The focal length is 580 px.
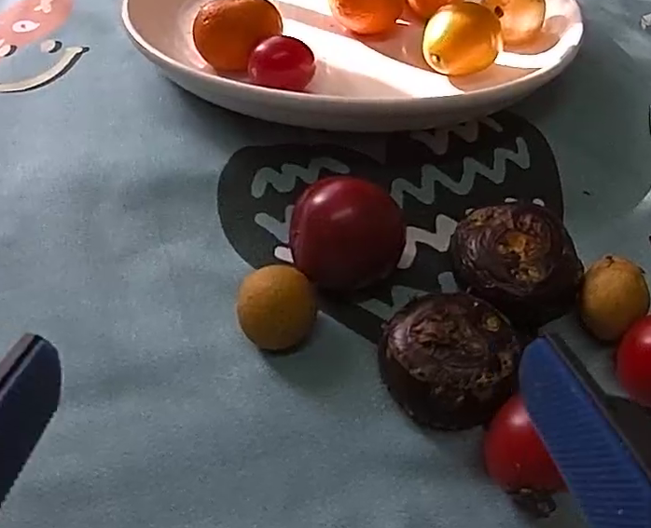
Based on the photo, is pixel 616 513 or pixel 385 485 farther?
pixel 385 485

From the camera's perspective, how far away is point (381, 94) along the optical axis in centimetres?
26.1

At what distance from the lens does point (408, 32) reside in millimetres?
300

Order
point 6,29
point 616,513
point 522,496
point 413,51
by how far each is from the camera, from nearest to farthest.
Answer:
1. point 616,513
2. point 522,496
3. point 413,51
4. point 6,29

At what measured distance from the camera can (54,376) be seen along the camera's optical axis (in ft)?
0.350

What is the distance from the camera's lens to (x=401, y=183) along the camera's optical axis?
232 millimetres

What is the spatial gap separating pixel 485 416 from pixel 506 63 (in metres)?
0.198

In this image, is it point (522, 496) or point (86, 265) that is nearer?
point (522, 496)

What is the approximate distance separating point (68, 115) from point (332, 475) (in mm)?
212

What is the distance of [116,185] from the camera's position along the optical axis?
0.227 metres

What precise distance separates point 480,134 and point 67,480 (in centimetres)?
21.5

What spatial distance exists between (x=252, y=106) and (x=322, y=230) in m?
0.073

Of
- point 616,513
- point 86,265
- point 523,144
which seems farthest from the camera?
point 523,144

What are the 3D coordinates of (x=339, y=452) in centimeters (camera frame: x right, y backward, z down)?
(0.5, -16.0, 5.5)

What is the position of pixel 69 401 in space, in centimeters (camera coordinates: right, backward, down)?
(-7.9, -16.5, 4.6)

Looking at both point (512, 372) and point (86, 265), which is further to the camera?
point (86, 265)

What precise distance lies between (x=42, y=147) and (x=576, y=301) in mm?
235

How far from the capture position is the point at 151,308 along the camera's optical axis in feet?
0.623

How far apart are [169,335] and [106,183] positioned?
82mm

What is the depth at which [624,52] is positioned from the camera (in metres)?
0.300

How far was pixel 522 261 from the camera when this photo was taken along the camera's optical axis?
0.585 ft

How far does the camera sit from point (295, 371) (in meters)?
0.178

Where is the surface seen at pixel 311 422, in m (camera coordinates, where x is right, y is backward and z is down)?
(-0.004, -0.166, 0.047)
